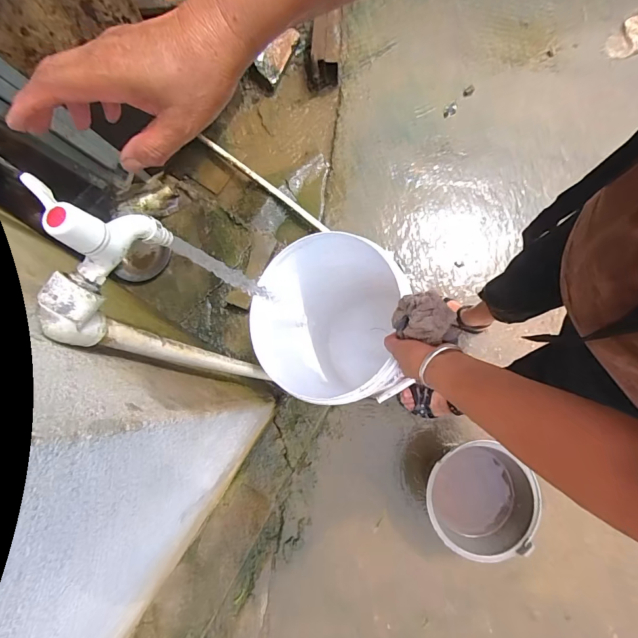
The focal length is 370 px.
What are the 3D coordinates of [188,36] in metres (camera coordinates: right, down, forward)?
(-0.082, -0.179, 0.235)

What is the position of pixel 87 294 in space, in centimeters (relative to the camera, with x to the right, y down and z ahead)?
(-17.4, -1.9, 28.0)

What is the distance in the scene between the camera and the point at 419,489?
44.54 inches

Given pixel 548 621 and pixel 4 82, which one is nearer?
pixel 4 82

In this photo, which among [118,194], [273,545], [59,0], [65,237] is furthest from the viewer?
[273,545]

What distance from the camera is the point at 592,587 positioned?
1.08 metres

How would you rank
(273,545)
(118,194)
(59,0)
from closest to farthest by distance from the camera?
(59,0)
(118,194)
(273,545)

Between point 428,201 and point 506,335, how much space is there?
20.18 inches

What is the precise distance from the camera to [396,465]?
3.767 feet

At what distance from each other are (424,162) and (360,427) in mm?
918

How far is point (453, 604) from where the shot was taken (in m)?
1.08

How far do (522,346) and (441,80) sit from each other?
1.01 metres

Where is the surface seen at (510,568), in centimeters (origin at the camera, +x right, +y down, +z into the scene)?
(55.9, 72.9, 108.6)

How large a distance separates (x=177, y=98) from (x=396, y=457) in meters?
1.12

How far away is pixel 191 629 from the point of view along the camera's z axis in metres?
0.97

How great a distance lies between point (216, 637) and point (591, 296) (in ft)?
4.19

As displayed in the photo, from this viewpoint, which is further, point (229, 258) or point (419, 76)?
point (419, 76)

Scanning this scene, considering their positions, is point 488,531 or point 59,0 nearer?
point 59,0

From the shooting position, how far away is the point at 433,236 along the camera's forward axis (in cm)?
125.4

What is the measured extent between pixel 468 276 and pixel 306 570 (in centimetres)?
104.0

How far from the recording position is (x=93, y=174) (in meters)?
0.87

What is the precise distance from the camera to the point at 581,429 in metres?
0.29

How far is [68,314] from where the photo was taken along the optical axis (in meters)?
0.28
